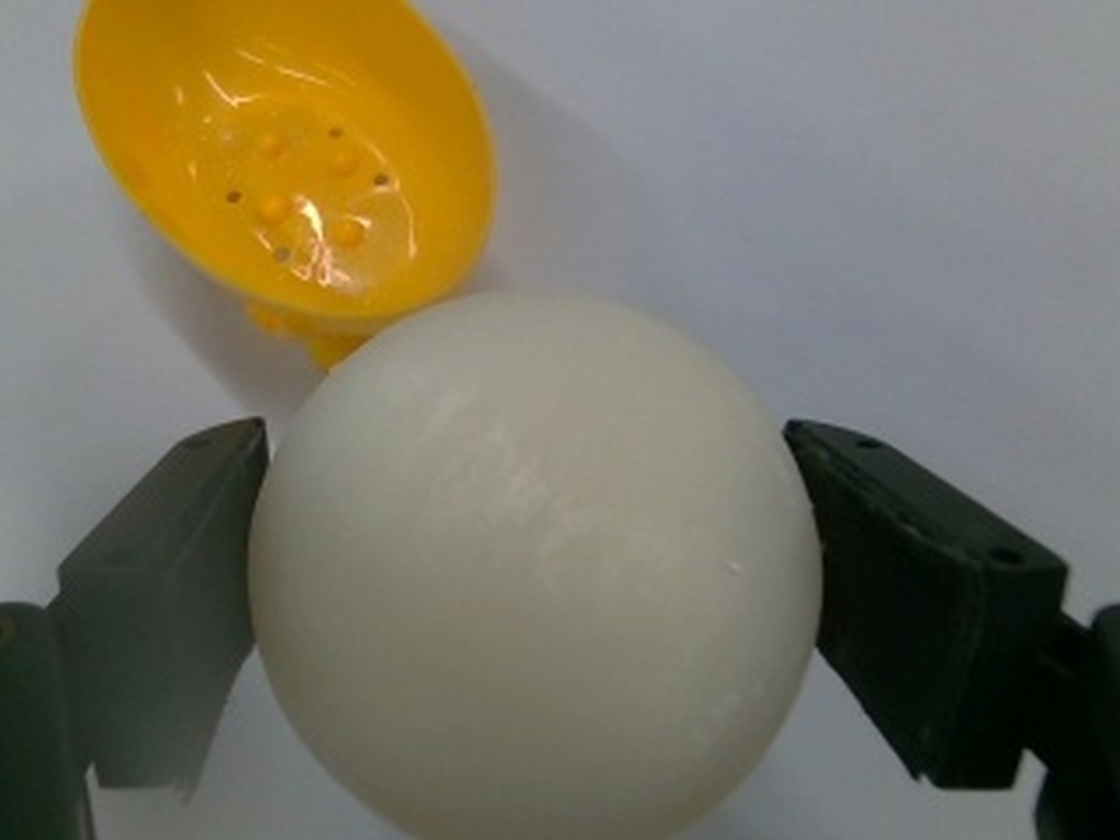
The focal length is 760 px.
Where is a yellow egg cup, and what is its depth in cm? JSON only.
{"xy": [285, 117], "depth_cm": 19.9}
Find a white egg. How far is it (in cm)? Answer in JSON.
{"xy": [537, 544], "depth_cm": 7.2}
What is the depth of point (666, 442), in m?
0.077
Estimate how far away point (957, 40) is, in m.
0.211
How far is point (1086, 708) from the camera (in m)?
0.061
